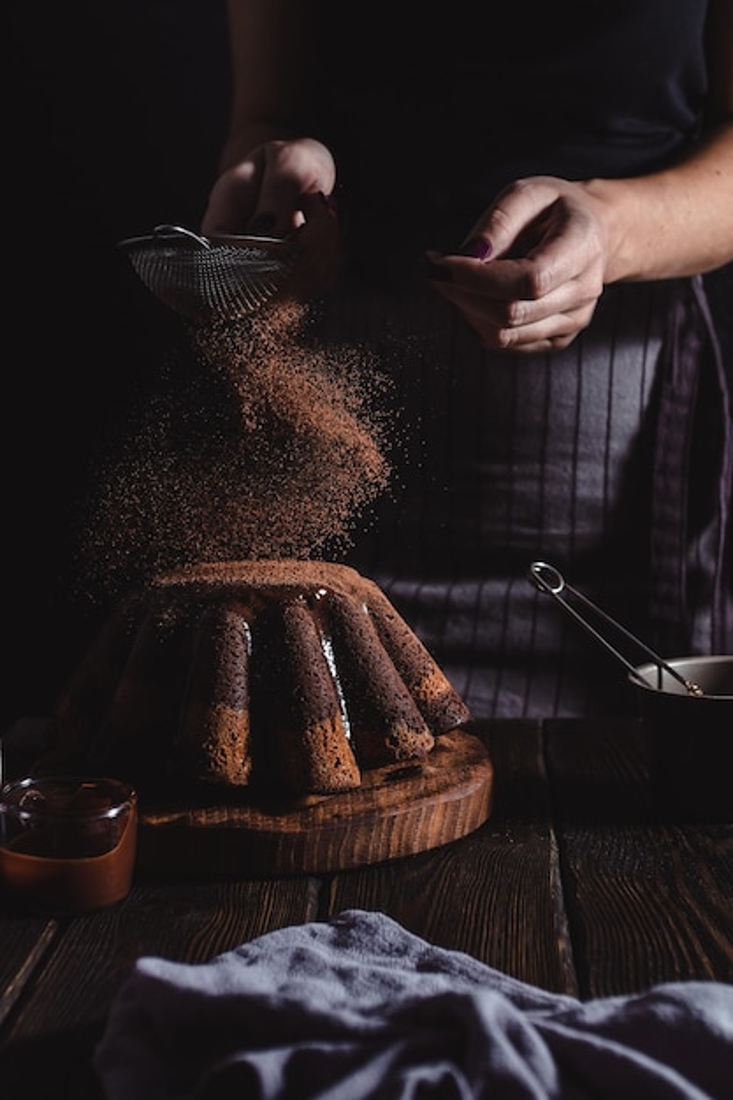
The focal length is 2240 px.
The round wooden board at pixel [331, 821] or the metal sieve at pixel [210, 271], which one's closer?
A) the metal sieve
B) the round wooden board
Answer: B) the round wooden board
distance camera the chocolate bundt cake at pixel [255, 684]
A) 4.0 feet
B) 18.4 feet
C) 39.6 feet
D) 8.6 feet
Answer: A) 4.0 feet
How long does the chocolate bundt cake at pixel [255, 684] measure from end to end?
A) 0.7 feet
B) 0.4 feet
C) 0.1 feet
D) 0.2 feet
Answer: A) 0.7 feet
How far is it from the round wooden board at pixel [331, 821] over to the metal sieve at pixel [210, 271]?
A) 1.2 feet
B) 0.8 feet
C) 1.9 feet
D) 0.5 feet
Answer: A) 1.2 feet
